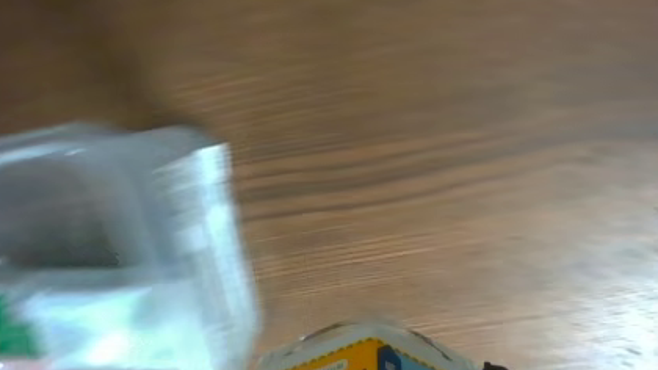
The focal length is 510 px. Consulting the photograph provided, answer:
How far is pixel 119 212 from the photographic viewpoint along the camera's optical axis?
0.26 metres

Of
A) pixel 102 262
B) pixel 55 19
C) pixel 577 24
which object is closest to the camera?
pixel 577 24

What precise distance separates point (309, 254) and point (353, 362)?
178mm

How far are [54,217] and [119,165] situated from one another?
0.157ft

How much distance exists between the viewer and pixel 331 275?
25.4 cm

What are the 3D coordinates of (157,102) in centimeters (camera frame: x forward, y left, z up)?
(24.5, 8.0, 3.8)

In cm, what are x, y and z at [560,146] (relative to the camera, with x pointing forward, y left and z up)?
(22.6, -10.4, 1.7)

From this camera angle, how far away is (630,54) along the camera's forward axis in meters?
0.21

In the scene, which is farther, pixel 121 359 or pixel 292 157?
pixel 121 359

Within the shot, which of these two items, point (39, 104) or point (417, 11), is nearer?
point (417, 11)

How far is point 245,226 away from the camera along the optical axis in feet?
0.83

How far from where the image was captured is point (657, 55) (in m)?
0.21

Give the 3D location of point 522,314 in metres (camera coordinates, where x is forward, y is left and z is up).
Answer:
(0.245, -0.096, -0.064)

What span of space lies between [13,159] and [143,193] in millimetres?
68

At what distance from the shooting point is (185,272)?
0.861 feet

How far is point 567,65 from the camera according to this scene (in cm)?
21.8

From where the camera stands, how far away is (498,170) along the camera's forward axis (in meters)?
0.23

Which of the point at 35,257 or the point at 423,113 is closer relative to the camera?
the point at 423,113

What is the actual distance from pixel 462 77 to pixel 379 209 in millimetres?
71

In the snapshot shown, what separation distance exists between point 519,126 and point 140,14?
178mm

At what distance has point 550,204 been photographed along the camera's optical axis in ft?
0.76

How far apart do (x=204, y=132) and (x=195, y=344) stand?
114 mm

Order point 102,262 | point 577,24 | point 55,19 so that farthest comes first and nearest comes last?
point 102,262, point 55,19, point 577,24
